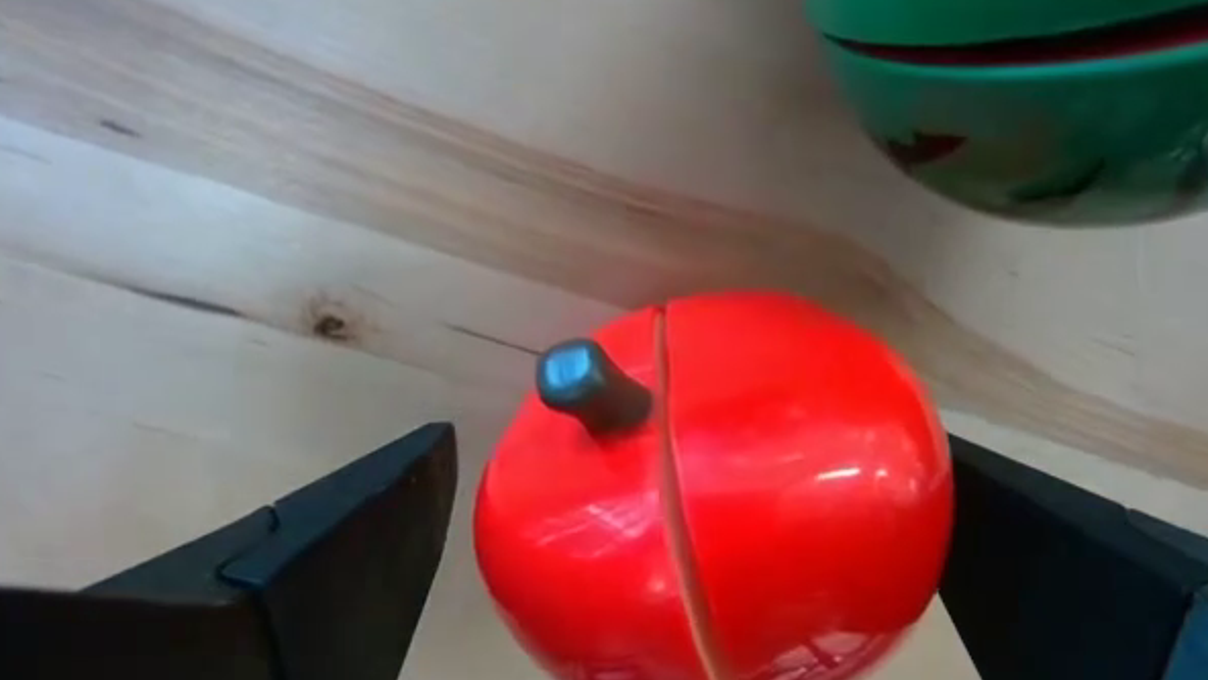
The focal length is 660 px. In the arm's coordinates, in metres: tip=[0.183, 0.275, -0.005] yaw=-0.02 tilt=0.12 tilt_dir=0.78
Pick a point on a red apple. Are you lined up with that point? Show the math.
Red apple: pixel (713, 503)
Spot straight below the gripper: (692, 458)
Error right in the image ~ -0.004 m
Error up in the image ~ 0.011 m (measured parallel to the ground, though from here the point appears below the landing spot)
Image right, in the arm's axes = (cos(yaw), sin(yaw)) = (cos(-0.02), sin(-0.02)) = (1.000, -0.020)
Image up, in the arm's axes = (-sin(yaw), cos(yaw)) = (0.020, 1.000)
Move = error right * image right + error up * image up = -0.004 * (1.000, -0.020) + 0.011 * (0.020, 1.000) = (-0.004, 0.011) m
Goal = tip + move = (0.183, 0.275) + (-0.004, 0.011) = (0.179, 0.286) m
Distance to move = sqrt((-0.004)**2 + 0.011**2) = 0.012 m
Lined up (within 0.02 m)? 0.012 < 0.02, so yes
